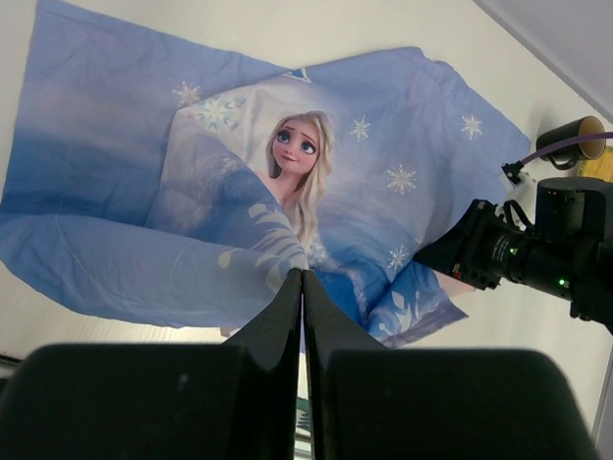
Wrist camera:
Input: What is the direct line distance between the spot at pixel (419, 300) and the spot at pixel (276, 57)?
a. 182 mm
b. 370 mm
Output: b.
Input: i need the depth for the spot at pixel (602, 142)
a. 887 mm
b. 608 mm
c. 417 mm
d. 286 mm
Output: b.
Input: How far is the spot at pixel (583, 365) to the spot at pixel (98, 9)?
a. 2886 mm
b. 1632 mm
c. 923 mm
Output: c.
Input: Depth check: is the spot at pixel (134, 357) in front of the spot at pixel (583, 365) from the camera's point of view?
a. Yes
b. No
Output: a.
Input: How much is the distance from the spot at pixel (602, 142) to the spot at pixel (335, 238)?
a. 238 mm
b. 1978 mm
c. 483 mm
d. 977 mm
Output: c.
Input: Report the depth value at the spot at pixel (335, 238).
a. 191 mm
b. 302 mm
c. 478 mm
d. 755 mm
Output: c.
